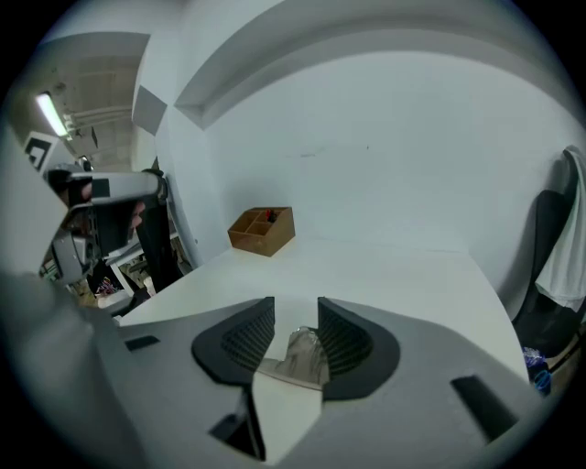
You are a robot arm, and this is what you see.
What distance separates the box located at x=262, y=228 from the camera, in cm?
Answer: That's 46.9cm.
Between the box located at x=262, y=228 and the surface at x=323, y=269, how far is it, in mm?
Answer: Close to 247mm.
